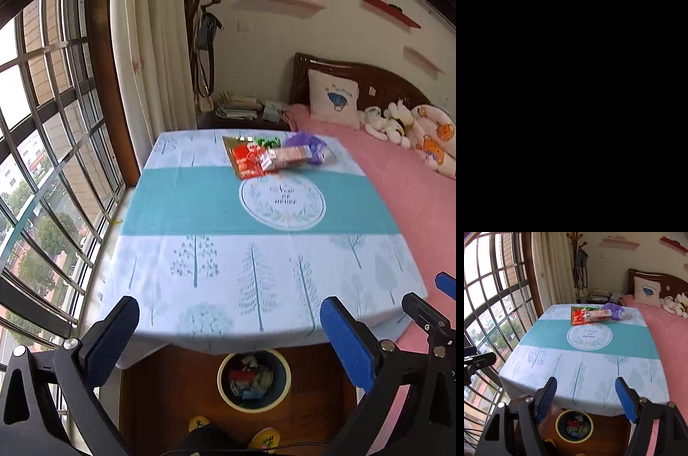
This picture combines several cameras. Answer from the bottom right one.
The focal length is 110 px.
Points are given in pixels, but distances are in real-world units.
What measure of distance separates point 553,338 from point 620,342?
29.8 cm

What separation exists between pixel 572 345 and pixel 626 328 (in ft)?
0.929

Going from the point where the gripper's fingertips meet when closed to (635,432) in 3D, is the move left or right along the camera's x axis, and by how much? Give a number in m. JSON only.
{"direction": "right", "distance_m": 0.020}

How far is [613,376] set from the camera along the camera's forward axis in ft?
1.001

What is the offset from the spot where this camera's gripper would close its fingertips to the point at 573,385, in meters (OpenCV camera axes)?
(-0.021, 0.080, 0.175)

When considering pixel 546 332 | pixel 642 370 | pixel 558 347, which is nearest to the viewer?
pixel 642 370

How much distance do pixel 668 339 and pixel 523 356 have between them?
94.0 centimetres

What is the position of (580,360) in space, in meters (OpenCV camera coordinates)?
(0.015, 0.058, 0.370)

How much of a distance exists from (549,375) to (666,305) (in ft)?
5.062

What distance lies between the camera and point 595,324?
52.4 cm

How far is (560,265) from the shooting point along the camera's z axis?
2.493 feet

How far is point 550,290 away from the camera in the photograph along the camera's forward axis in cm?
81.6

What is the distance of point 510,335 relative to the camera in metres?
0.754

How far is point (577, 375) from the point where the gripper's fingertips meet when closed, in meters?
0.209

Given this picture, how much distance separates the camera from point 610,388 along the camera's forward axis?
0.277 metres

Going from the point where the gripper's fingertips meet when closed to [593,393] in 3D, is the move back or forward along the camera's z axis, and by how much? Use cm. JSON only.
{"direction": "forward", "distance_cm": 14.8}

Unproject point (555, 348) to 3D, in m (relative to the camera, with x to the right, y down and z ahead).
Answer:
(-0.085, 0.018, 0.430)

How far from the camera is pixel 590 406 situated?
267 mm

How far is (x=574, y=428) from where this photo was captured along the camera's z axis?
615 mm

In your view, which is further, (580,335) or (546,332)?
(546,332)

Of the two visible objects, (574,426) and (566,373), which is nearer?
(566,373)

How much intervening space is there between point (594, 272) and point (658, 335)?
4.009 feet

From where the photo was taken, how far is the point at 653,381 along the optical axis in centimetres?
25.8

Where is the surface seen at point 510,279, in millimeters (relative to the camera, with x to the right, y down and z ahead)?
(-560, -543, 632)

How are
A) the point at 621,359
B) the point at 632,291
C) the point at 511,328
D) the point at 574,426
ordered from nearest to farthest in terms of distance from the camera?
the point at 621,359, the point at 574,426, the point at 511,328, the point at 632,291

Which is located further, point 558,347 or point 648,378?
point 558,347

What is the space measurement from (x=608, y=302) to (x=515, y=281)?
3.465ft
